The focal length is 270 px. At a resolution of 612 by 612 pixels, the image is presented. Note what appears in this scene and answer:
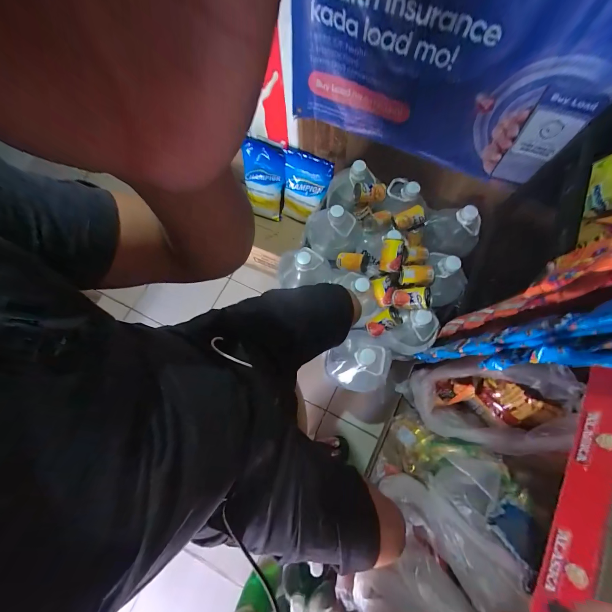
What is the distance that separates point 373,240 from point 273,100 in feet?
1.657

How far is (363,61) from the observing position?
2.023 ft

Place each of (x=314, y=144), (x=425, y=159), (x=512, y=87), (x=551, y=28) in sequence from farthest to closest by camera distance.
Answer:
(x=314, y=144)
(x=425, y=159)
(x=512, y=87)
(x=551, y=28)

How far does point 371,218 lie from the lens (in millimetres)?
813

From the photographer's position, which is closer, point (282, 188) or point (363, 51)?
point (363, 51)

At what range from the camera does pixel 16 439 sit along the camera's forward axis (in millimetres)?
185

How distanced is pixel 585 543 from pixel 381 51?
2.609 ft

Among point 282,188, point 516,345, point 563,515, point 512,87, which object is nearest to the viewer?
point 563,515

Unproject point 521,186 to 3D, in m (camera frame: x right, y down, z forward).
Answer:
(0.573, -0.319, 0.712)

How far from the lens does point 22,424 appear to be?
18.7 centimetres

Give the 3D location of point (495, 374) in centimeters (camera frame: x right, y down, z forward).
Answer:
(39.2, 14.3, 55.5)

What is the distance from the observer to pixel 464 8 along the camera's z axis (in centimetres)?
51.3

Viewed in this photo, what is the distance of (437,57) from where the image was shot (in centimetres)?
57.4

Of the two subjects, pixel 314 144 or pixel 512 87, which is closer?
pixel 512 87

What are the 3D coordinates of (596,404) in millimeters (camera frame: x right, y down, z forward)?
(273, 92, 252)

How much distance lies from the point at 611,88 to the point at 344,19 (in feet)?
1.634

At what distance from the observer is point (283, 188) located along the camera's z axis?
3.571 ft

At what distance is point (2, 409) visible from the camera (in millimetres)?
179

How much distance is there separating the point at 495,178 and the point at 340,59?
50.7 cm

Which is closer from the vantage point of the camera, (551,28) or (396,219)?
(551,28)

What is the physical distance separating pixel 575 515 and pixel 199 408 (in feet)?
1.229

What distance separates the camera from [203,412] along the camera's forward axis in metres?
0.328

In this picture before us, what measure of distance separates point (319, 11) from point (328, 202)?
47.7 cm
